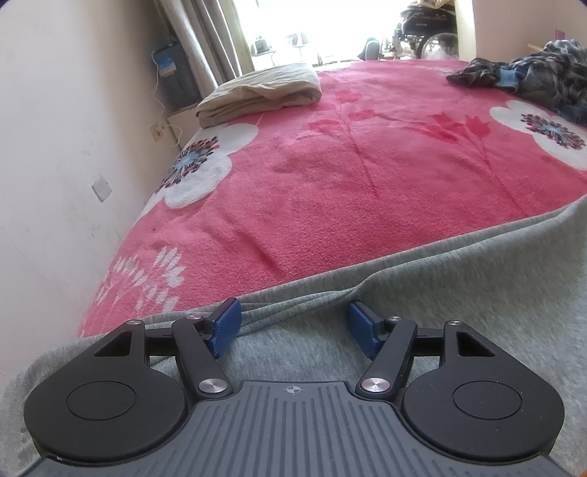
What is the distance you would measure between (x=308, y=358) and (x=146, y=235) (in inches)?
9.17

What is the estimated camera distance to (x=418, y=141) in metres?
0.283

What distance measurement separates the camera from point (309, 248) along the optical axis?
198 millimetres

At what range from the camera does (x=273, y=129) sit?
36.8 centimetres

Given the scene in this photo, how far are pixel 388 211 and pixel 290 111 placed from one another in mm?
291

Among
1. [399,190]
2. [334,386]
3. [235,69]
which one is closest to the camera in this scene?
[334,386]

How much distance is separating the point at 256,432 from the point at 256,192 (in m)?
0.236

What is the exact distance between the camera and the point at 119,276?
0.795 ft

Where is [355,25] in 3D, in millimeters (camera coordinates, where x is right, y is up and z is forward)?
(485, 1735, 1663)

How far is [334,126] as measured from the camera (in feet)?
1.122

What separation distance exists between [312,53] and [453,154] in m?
2.026

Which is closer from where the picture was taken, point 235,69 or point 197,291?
point 197,291

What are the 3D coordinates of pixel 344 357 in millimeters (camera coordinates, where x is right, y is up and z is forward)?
(25, -59, 130)

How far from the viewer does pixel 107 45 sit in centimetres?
79.6

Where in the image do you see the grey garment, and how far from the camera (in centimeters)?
(459, 294), 13.2 centimeters

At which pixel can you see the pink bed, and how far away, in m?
(330, 191), 0.242 m

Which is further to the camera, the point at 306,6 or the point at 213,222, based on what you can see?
the point at 306,6

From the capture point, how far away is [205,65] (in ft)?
3.774

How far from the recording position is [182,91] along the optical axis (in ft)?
4.010
